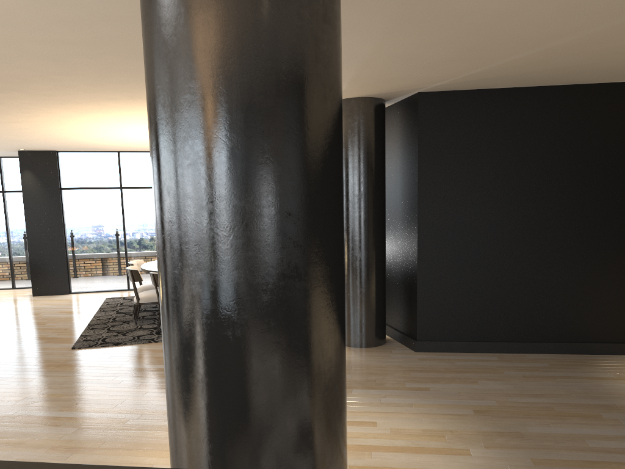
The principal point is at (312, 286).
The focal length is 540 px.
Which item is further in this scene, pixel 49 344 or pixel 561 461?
pixel 49 344

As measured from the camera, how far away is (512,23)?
11.3 feet

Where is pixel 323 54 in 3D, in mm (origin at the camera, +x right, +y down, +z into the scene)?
(46, -938, 2184)

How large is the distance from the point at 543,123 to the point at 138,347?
16.6ft

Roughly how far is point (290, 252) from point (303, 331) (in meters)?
0.34

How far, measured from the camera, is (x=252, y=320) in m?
2.11

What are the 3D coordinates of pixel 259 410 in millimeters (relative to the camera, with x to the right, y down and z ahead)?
(-215, 501, 2170)

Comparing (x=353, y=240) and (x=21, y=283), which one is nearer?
(x=353, y=240)

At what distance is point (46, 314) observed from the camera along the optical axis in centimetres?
851

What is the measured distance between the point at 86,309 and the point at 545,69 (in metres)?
7.44

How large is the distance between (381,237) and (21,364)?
13.6ft

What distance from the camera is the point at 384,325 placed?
6.22m

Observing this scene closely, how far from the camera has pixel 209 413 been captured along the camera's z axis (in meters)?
2.14

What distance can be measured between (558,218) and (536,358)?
145 centimetres

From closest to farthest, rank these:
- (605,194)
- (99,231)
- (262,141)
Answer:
1. (262,141)
2. (605,194)
3. (99,231)

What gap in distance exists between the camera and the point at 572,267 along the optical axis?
5562mm

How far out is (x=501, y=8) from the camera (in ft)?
10.4

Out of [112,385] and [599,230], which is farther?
[599,230]

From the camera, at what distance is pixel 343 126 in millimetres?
5831

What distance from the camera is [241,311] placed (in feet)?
6.87

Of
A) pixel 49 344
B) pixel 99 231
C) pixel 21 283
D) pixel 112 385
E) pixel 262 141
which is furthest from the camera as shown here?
pixel 21 283

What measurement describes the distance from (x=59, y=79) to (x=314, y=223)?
361 centimetres

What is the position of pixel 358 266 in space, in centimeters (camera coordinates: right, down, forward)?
(51, -22, 598)
